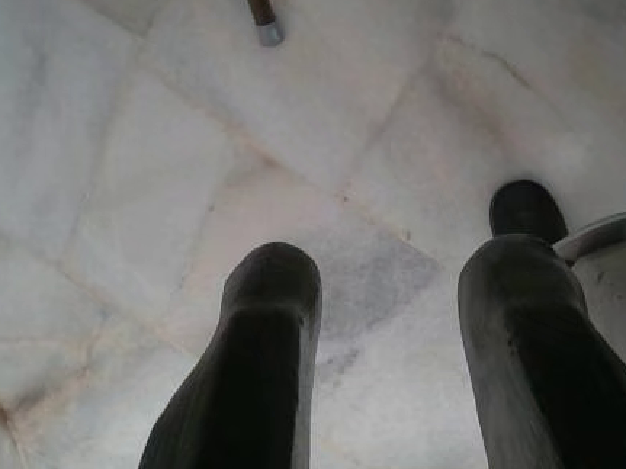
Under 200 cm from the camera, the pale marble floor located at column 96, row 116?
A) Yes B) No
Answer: A)
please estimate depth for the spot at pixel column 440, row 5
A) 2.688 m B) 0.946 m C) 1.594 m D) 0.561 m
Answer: D)
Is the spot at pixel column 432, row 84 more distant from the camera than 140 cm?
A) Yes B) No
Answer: B)
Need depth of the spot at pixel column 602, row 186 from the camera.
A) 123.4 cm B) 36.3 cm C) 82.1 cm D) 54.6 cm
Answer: D)
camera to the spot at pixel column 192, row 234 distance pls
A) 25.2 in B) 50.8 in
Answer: A)
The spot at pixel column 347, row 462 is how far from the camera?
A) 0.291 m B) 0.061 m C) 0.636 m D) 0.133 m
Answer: C)
